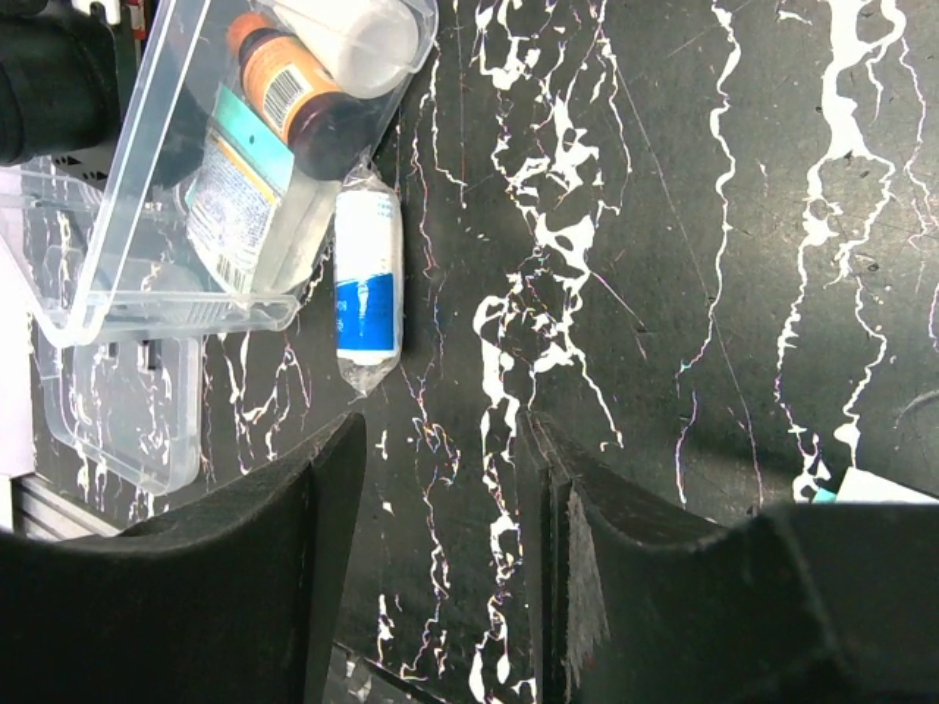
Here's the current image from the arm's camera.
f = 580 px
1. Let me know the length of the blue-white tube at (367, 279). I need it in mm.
I'd say 105 millimeters.
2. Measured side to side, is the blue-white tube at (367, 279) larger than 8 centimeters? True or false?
false
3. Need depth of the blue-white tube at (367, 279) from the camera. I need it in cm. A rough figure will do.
Estimated at 27 centimeters.
